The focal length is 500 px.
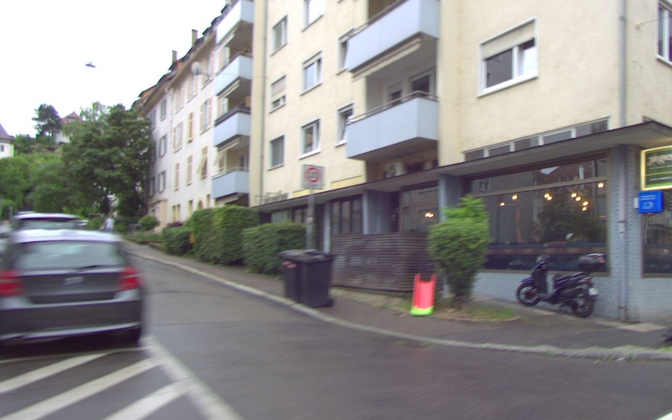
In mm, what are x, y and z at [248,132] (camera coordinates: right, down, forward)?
(-4258, -3638, 25546)

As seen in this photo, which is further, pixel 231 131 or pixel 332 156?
pixel 231 131

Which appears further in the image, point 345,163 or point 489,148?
point 345,163

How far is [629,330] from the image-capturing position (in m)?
8.36

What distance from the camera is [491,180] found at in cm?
1428

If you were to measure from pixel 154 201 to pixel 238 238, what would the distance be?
2751 cm

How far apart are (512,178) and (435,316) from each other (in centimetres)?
704

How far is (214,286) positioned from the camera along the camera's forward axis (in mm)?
13240

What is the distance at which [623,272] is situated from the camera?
365 inches

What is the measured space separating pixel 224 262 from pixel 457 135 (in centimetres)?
1034

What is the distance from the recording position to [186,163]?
1499 inches

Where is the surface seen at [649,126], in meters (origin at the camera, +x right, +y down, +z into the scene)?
(5.51, -1.43, 8.41)

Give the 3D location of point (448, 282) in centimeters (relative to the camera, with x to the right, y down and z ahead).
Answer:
(220, 135, 958)

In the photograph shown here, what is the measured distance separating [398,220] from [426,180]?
2.70 m

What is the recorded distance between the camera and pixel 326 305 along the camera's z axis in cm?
1024

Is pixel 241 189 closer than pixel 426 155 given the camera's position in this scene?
No

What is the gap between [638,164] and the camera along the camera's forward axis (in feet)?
33.4

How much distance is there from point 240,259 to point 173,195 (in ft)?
77.1

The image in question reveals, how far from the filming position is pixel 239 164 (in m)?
28.7

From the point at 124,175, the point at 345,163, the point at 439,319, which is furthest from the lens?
the point at 124,175

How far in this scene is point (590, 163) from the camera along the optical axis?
11930mm

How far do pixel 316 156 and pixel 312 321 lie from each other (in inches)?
492

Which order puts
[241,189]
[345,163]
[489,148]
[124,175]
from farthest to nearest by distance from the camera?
[124,175]
[241,189]
[345,163]
[489,148]
